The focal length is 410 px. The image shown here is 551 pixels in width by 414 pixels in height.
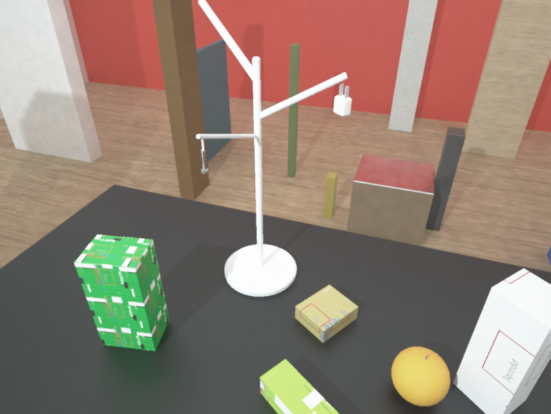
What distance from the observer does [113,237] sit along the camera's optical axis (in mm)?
611

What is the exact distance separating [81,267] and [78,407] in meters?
0.198

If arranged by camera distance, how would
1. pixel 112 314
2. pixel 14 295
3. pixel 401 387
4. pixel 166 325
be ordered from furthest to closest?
pixel 14 295 → pixel 166 325 → pixel 112 314 → pixel 401 387

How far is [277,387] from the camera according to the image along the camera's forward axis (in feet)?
1.830

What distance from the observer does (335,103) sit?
0.626m

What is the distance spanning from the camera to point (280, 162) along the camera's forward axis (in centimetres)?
286.9

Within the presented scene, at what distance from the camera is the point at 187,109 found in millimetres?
2176

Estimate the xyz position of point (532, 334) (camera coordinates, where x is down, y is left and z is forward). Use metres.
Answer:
(0.148, -0.297, 0.471)

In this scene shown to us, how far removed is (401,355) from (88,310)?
1.750 feet

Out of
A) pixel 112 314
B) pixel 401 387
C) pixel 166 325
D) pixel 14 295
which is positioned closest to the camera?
pixel 401 387

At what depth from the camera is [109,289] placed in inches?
23.07

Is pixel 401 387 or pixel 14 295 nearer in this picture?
pixel 401 387

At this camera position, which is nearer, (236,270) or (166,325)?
(166,325)

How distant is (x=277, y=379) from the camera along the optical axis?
0.567m

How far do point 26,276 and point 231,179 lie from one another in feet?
6.233

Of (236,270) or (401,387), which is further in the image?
(236,270)

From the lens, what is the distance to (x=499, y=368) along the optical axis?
525 mm

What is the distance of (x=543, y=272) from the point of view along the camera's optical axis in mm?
813

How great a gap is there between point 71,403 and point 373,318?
19.20 inches

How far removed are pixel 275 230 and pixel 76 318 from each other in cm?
43.2

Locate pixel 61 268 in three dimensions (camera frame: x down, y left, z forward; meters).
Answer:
(0.123, 0.430, 0.817)

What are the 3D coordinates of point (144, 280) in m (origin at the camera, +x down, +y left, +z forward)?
(0.106, 0.190, 0.589)

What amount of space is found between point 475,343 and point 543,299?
0.361 feet
